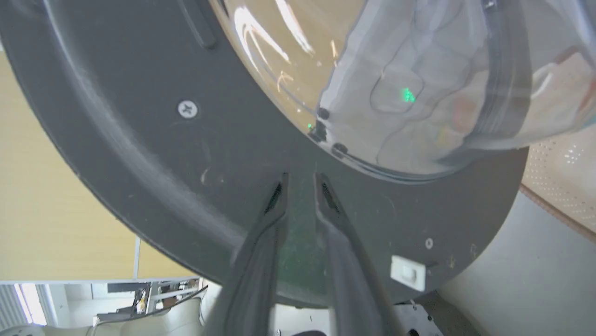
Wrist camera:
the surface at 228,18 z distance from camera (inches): 4.2
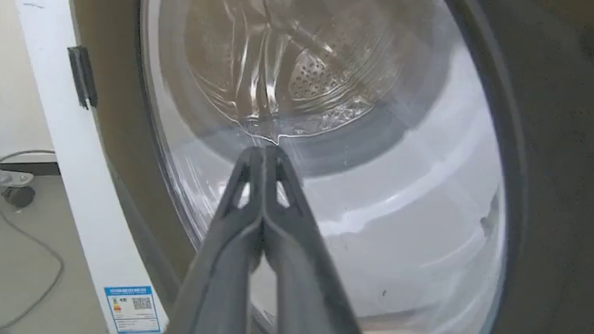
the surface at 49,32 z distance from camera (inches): 13.9
